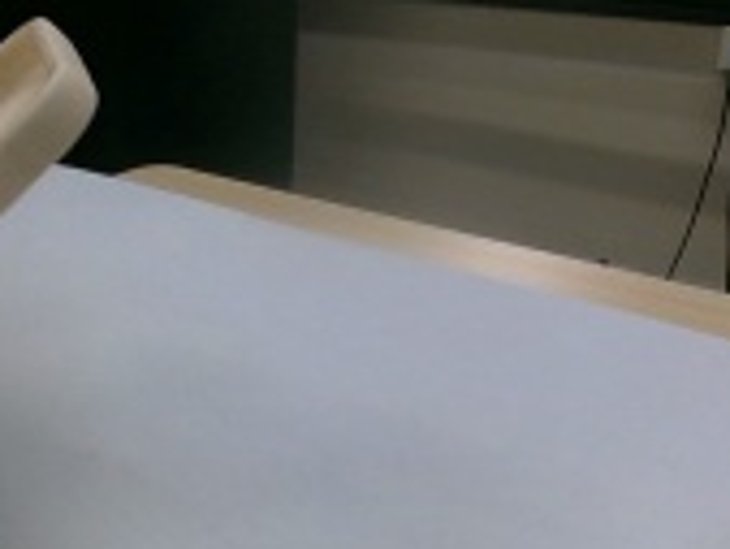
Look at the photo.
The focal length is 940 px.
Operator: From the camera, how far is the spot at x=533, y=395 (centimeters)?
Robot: About 38.6 cm.
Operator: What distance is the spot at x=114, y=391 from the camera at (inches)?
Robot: About 15.3 in.
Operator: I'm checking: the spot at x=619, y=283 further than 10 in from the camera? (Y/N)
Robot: Y.
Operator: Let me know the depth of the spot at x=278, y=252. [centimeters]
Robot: About 52.8 cm.
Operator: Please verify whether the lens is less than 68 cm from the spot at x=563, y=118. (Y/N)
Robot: N.
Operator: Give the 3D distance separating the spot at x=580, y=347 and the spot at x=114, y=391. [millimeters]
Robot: About 206 mm.
